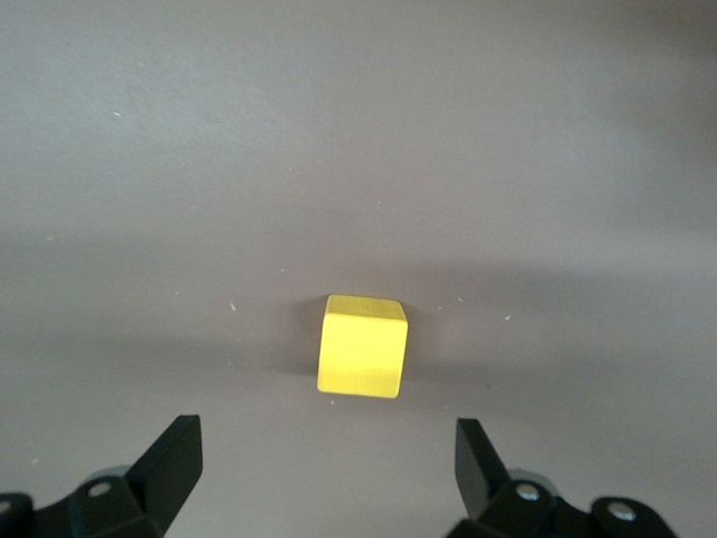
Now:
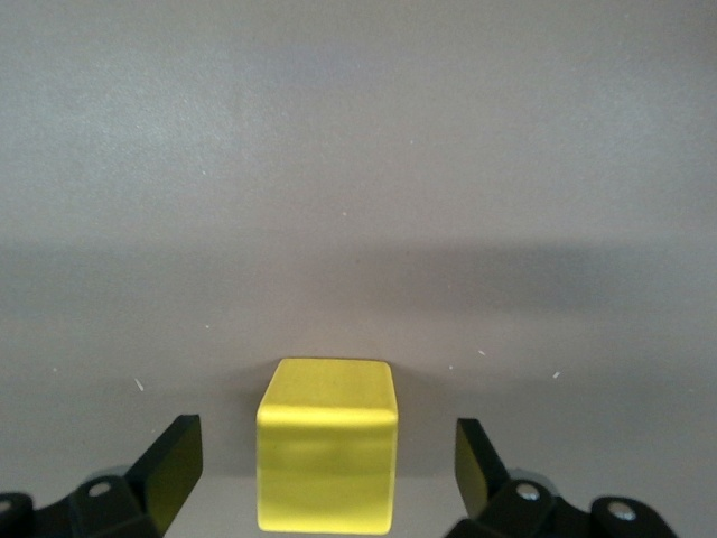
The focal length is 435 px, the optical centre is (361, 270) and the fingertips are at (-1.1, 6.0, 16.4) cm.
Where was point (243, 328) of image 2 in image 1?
[306, 273]
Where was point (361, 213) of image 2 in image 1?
[390, 203]
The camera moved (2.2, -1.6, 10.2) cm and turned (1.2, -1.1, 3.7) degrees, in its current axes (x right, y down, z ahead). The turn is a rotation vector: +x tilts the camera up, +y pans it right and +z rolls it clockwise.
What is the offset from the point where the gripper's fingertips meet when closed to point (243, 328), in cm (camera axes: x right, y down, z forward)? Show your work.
Match in image 1: (306, 273)
Lens distortion: small
With the camera's turn undone = (306, 273) rotated by (-1.2, 1.1, -3.7) degrees = (315, 285)
Parallax in x = 315 − 243 = 72 px
Pixels from centre = 315 − 361 = -46 px
Depth = (focal length × move right − pixels from centre × move ahead) / parallax = (435 × 2.2 − (-46) × 10.2) / 72 = (957 − (-469.2)) / 72 = 1426.2 / 72 = 19.8 cm
Right of the camera = (x − centre x) × depth / focal length = (243 − 361) × 19.8 / 435 = -5.4 cm
Down from the camera = (y − centre y) × depth / focal length = (328 − 270) × 19.8 / 435 = 2.6 cm
Offset = (right, down, depth) − fingertips = (-5.4, 2.6, 19.8) − (-1.1, 6.0, 16.4) = (-4.3, -3.4, 3.4) cm
Would the fingertips close on that exact spot? no
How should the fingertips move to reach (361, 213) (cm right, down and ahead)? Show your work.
Match in image 1: (390, 203)
Lens distortion: small
With the camera's turn undone = (390, 203) rotated by (-1.2, 1.1, -3.7) degrees = (394, 210)
Parallax in x = 394 − 361 = 33 px
Pixels from centre = 394 − 361 = 33 px
Depth = (focal length × move right − pixels from centre × move ahead) / parallax = (435 × 2.2 − 33 × 10.2) / 33 = (957 − 336.6) / 33 = 620.4 / 33 = 18.8 cm
Right of the camera = (x − centre x) × depth / focal length = (361 − 361) × 18.8 / 435 = 0.0 cm
Down from the camera = (y − centre y) × depth / focal length = (213 − 270) × 18.8 / 435 = -2.5 cm
Offset = (right, down, depth) − fingertips = (0.0, -2.5, 18.8) − (-1.1, 6.0, 16.4) = (1.1, -8.5, 2.4) cm
Would the fingertips close on that exact spot? no
